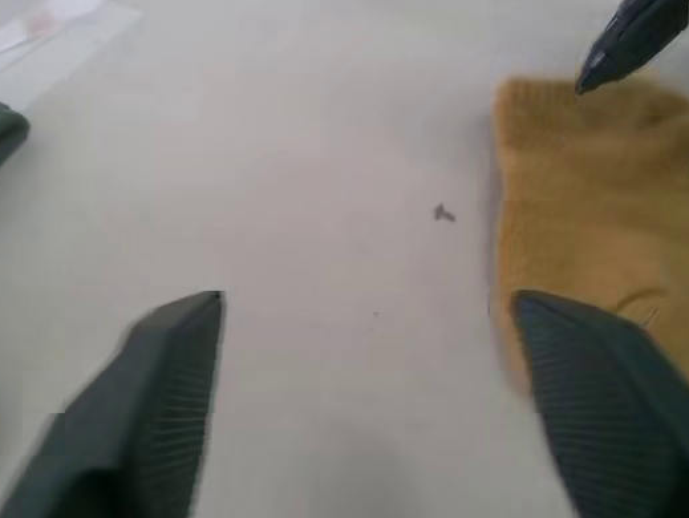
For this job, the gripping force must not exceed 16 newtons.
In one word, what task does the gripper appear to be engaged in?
Grasping
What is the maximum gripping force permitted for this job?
The maximum permitted gripping force is 16 newtons.
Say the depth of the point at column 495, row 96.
Roughly 22.1 cm
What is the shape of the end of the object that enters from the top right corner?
Tapered to a point
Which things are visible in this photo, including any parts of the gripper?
The photo shows two dark ridged gripper jaws, a mustard-coloured fabric item, a dark pointed object, a dark object at the left edge, a pale item in the upper left corner and small dark specks on a pale surface.
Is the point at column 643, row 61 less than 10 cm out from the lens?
No
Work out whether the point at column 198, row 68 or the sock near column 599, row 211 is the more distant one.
The point at column 198, row 68
